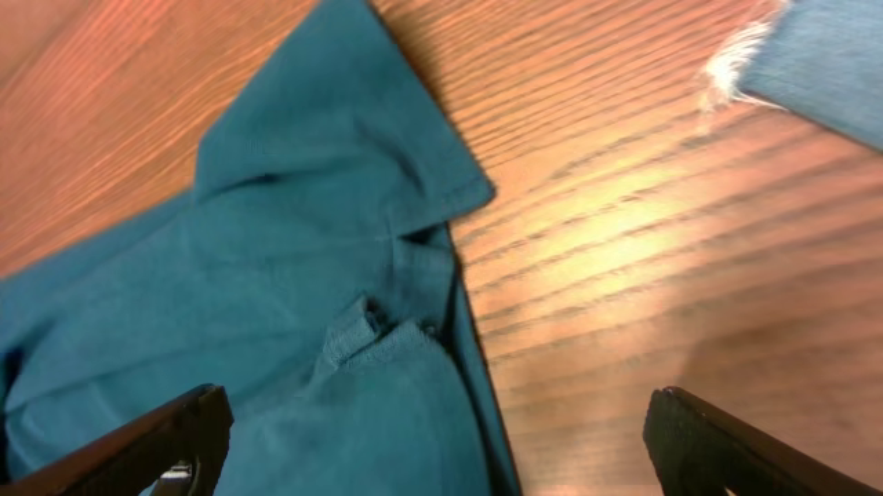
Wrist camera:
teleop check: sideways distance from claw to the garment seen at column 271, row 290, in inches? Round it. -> 3 in to the left
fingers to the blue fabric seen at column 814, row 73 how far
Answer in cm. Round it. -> 15 cm
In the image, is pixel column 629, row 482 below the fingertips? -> yes
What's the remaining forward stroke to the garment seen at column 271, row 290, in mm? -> 123 mm
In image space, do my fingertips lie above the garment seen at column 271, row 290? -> no
